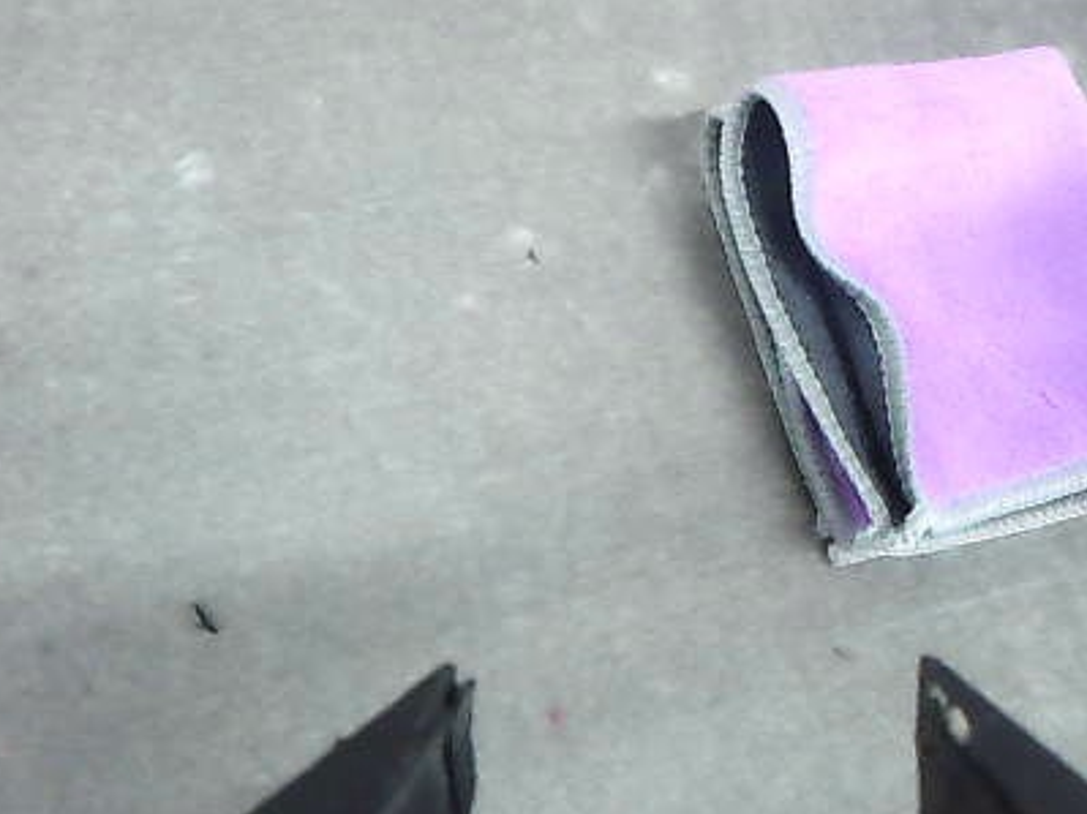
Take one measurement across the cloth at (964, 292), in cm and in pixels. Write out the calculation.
True span ≈ 12.5 cm
Edge pixels: (888, 65), (1042, 525)
Span in the image = √((1042 - 888)² + (525 - 65)²) = 485 px
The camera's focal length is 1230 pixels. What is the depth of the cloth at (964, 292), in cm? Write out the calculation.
Distance from the camera = focal length × true span / span in the image = 1230 × 12.5 / 485 = 31.7 cm
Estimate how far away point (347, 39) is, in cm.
31.9
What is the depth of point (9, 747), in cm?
23.9
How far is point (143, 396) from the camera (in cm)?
27.1
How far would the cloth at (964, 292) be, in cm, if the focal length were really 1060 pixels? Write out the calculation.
Distance from the camera = focal length × true span / span in the image = 1060 × 12.5 / 485 = 27.3 cm
